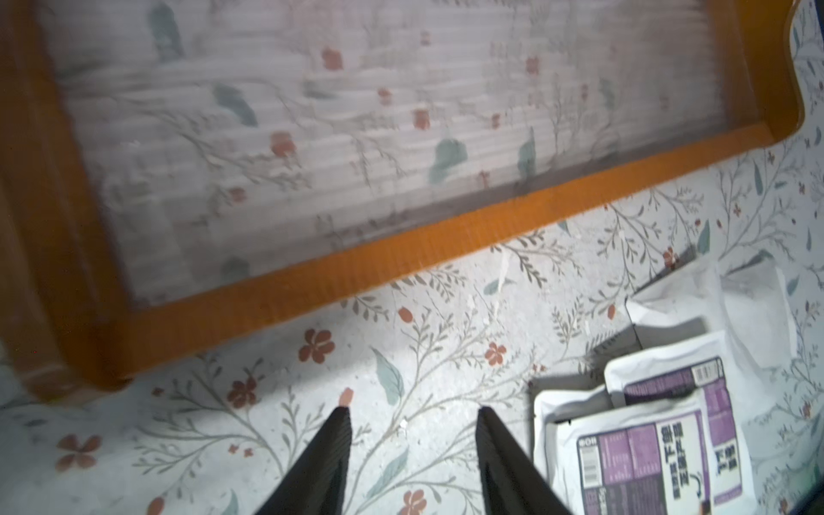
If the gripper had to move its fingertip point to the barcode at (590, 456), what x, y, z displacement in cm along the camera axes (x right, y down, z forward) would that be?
[10.6, 6.0, 7.6]

